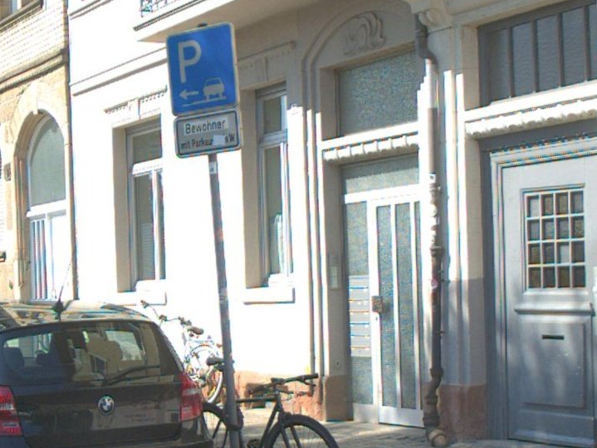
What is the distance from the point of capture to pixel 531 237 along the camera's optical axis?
11.4 m

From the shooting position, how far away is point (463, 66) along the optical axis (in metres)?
11.7

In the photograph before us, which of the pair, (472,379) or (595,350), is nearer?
(595,350)

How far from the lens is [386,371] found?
13.0 meters

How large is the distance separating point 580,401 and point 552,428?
1.28ft

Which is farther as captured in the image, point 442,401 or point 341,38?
point 341,38

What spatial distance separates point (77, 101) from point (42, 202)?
2732 mm

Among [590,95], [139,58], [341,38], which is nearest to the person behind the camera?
[590,95]

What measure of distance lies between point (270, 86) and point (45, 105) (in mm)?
5854

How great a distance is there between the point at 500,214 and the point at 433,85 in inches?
47.5

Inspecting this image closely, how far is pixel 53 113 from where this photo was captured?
19.0 meters

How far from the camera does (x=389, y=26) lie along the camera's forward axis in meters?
12.6

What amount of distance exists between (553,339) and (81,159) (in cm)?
887

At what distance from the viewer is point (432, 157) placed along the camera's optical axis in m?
12.0

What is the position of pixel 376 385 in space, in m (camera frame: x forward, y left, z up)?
(13.16, -0.75, -1.49)

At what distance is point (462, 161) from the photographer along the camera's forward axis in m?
11.7

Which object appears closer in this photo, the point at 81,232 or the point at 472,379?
the point at 472,379

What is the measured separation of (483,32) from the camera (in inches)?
462

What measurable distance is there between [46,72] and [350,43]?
734 cm

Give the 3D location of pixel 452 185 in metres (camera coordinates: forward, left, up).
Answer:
(11.73, -1.30, 0.30)

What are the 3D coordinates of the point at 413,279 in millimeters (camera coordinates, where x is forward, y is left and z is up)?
(12874, -1071, -504)

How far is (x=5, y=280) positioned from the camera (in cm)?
2103

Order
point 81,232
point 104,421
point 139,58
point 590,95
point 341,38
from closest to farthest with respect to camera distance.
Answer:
point 104,421, point 590,95, point 341,38, point 139,58, point 81,232
